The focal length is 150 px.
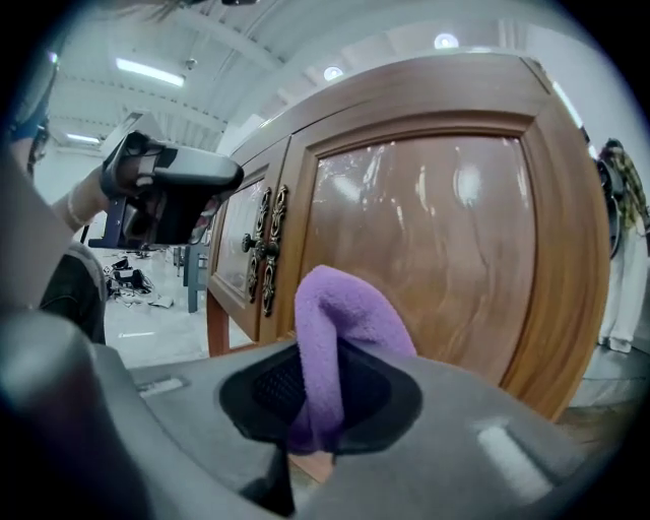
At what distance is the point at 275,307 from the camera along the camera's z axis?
0.519 feet

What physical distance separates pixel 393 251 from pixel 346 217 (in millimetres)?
46

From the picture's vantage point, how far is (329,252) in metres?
0.129

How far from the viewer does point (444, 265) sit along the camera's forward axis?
7.7 cm

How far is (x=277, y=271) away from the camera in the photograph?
0.159 m

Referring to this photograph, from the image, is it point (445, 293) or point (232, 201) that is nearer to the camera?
point (445, 293)

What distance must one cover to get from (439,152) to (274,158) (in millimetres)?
195

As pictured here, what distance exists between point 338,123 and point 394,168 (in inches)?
3.22

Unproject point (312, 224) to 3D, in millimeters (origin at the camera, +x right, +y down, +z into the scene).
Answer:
(-14, -33, 142)

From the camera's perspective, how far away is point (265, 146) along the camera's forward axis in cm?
21.1

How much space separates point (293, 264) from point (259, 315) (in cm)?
8.7

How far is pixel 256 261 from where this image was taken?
6.85 inches

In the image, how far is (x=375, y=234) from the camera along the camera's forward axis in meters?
0.105

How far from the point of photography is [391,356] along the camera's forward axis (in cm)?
6.8

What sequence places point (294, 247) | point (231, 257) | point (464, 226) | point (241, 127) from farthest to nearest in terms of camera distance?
point (241, 127), point (231, 257), point (294, 247), point (464, 226)

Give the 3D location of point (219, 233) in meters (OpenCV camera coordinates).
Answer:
(-0.251, -0.064, 0.316)

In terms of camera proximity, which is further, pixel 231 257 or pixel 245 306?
pixel 231 257

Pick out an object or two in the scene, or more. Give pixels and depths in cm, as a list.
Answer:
- cloth (345,316): 8.7 cm
- cabinet door (447,245): 7.6 cm
